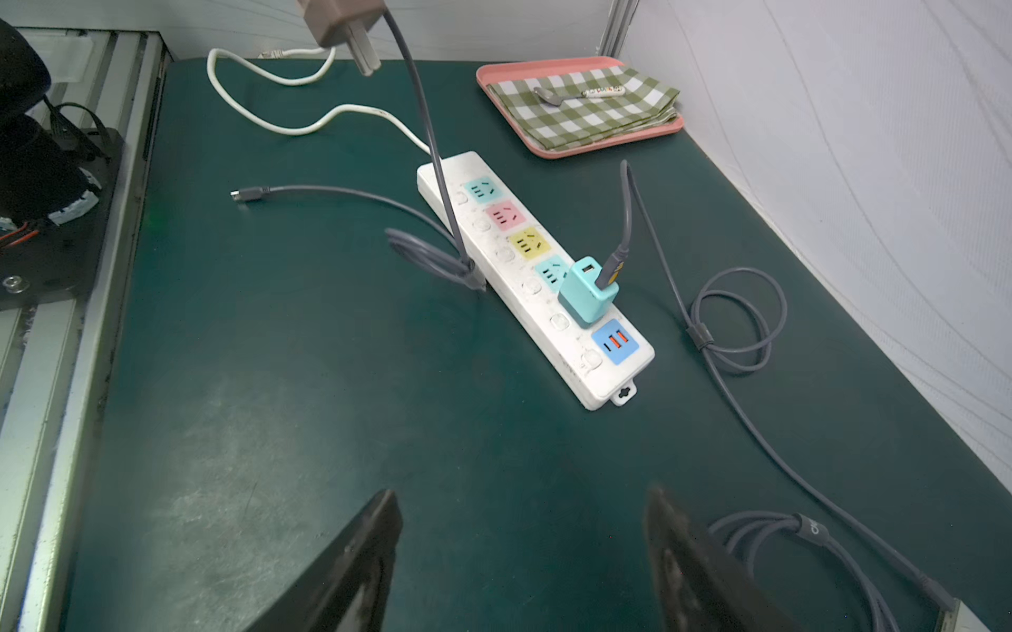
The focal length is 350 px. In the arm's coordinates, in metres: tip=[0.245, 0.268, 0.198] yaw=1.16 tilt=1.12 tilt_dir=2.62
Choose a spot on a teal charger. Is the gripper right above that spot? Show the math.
Teal charger: pixel (585, 299)
Where the gripper would land: (460, 559)
Offset right in the picture ≈ 0.084 m
Offset up in the picture ≈ 0.177 m
Picture right, in the arm's axes = (cos(yaw), sin(yaw)) = (cos(1.16), sin(1.16)) = (0.399, 0.917)
Picture up, in the arm's axes = (-sin(yaw), cos(yaw)) = (-0.917, 0.399)
Move = offset right × picture right + offset up × picture up = 0.084 × (0.399, 0.917) + 0.177 × (-0.917, 0.399) = (-0.129, 0.148) m
Goal = tip + move = (0.245, 0.268) + (-0.129, 0.148) = (0.116, 0.416) m
Distance to move = √((-0.129)² + 0.148²) = 0.196 m
Lined up (within 0.02 m)? 0.196 ≥ 0.02, so no
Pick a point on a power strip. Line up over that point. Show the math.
Power strip: pixel (599, 356)
Where the gripper would land: (460, 559)
Offset right in the picture ≈ 0.103 m
Offset up in the picture ≈ 0.141 m
Picture right, in the arm's axes = (cos(yaw), sin(yaw)) = (cos(1.16), sin(1.16)) = (0.399, 0.917)
Picture up, in the arm's axes = (-sin(yaw), cos(yaw)) = (-0.917, 0.399)
Move = offset right × picture right + offset up × picture up = 0.103 × (0.399, 0.917) + 0.141 × (-0.917, 0.399) = (-0.088, 0.151) m
Goal = tip + move = (0.245, 0.268) + (-0.088, 0.151) = (0.157, 0.419) m
Distance to move = √((-0.088)² + 0.151²) = 0.175 m
Lined up already (within 0.02 m)? 0.175 ≥ 0.02, so no
